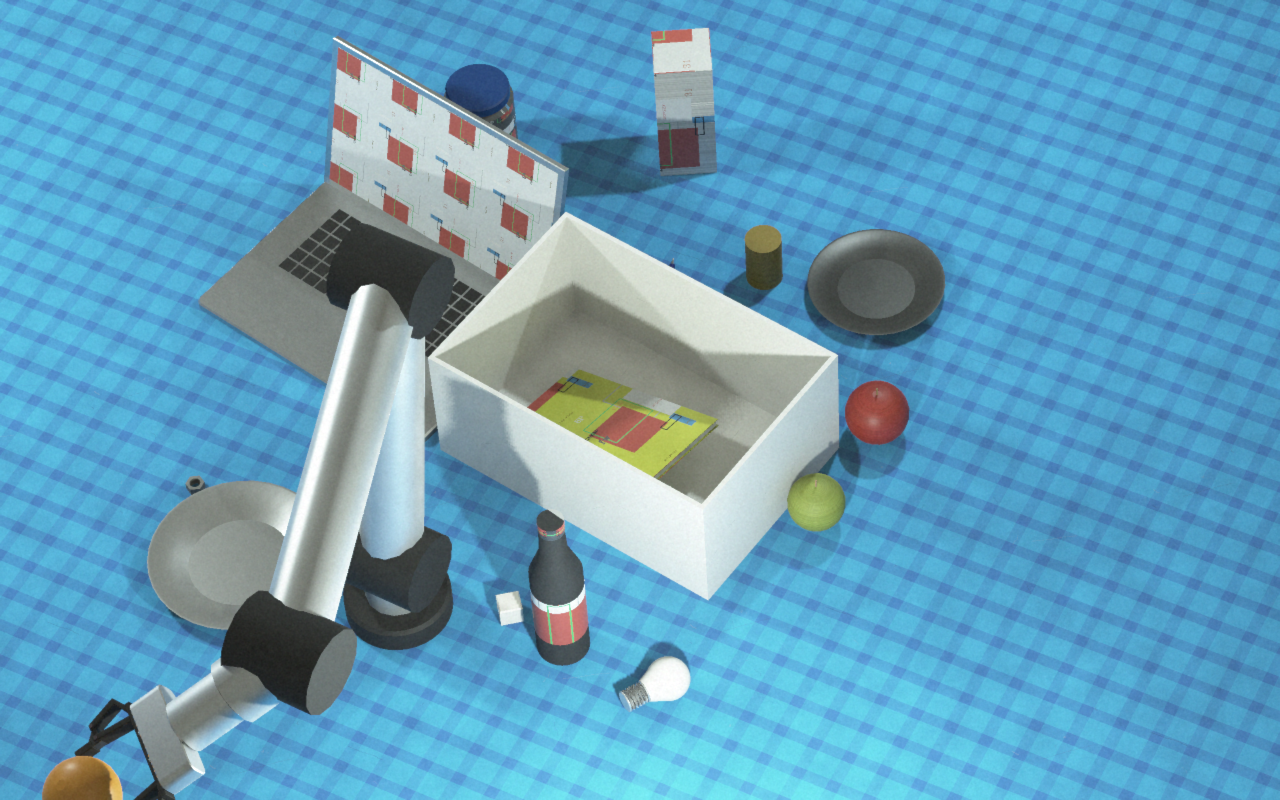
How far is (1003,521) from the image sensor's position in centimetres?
471.7

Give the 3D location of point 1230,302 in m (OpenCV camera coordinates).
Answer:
(0.694, -0.115, 4.898)

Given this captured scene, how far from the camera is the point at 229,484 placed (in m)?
4.777

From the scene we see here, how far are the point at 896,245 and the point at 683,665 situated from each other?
2.193 feet

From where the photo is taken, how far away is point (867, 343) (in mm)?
4886

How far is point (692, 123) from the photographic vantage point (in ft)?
16.366

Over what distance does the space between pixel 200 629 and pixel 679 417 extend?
0.594 metres

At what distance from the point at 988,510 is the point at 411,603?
26.45 inches

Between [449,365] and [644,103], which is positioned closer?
[449,365]

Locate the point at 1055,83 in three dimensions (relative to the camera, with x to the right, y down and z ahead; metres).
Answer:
(0.511, -0.389, 5.125)

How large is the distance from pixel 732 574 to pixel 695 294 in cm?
32.4

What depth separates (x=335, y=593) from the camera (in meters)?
4.112

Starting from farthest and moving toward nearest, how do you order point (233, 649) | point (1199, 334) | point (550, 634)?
1. point (1199, 334)
2. point (550, 634)
3. point (233, 649)

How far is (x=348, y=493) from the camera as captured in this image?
4.156 m

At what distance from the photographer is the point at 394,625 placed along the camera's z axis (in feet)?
15.172

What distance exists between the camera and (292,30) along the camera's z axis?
17.192 ft
